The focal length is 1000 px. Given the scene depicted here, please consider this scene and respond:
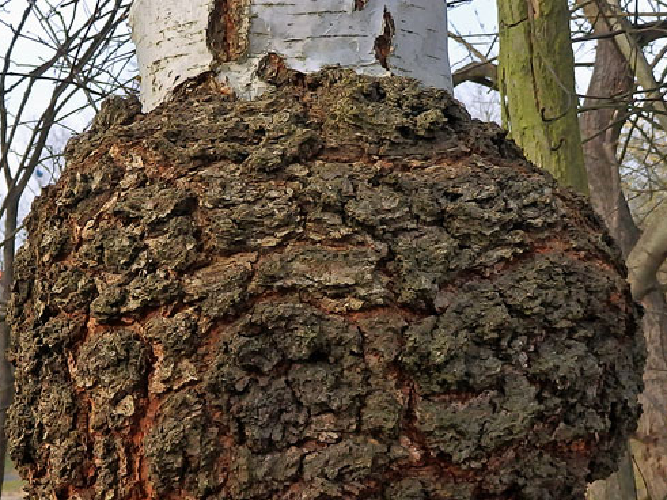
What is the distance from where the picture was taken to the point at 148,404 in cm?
89

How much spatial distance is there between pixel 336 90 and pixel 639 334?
1.38 ft

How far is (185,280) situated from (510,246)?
1.02ft

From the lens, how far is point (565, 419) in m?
0.95

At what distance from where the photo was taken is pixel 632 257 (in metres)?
3.25

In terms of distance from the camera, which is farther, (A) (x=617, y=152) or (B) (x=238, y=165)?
(A) (x=617, y=152)

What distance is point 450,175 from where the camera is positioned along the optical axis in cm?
97

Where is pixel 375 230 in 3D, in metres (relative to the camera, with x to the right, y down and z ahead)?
(0.04, -0.02, 0.91)

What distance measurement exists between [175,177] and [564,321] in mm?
394

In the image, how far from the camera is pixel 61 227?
100cm

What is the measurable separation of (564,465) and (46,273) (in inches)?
21.3

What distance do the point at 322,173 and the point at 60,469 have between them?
0.38 m

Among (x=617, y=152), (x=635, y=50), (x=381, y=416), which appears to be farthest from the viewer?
(x=617, y=152)

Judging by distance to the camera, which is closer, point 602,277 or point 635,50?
point 602,277

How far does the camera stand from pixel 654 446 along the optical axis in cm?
417

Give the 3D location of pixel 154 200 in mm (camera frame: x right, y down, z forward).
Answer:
(-168, -46, 928)

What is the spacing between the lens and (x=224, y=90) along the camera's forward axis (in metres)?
1.01

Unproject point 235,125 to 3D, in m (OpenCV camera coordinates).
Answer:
(-0.09, -0.12, 0.96)

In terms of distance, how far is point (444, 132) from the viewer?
3.36 ft

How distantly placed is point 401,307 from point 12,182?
91.9 inches

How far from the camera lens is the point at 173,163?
0.95 m

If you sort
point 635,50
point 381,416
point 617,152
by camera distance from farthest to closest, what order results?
point 617,152, point 635,50, point 381,416

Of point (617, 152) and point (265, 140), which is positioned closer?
point (265, 140)
